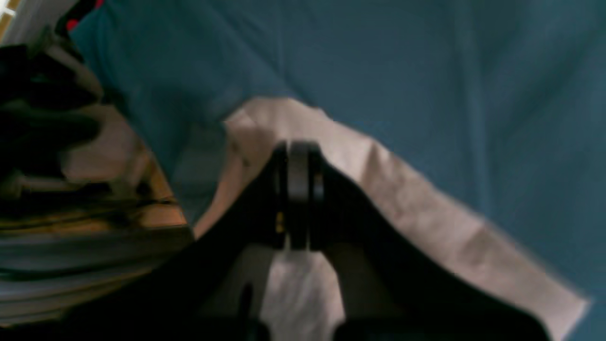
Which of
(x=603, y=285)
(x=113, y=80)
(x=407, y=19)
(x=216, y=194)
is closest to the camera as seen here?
(x=603, y=285)

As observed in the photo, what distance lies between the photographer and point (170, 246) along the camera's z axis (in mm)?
290

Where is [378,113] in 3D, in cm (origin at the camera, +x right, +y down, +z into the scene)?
(5.0, -3.8, 17.3)

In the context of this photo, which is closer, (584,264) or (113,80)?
(584,264)

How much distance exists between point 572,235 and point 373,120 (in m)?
0.117

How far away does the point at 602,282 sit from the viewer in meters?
0.119

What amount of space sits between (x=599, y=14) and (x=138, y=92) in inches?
15.45

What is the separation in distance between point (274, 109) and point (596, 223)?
203mm

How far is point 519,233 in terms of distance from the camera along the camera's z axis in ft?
0.435

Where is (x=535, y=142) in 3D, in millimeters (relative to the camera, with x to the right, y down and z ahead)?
(119, -14, 132)

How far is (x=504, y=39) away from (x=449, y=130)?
0.180ft

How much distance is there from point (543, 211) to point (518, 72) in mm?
73

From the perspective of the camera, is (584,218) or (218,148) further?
(218,148)

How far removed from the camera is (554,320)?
0.400 ft

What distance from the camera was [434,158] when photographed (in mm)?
153

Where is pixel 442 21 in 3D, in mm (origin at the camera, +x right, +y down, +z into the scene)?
(83, -90, 154)

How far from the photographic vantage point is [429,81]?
0.515ft

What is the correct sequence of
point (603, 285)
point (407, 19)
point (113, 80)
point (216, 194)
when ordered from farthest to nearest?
point (113, 80) → point (216, 194) → point (407, 19) → point (603, 285)

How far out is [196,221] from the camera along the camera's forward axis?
247 millimetres

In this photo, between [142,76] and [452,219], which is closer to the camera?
[452,219]

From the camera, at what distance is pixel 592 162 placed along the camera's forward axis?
0.401ft

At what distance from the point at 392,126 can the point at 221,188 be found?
155 millimetres

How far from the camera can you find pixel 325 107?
0.635 feet
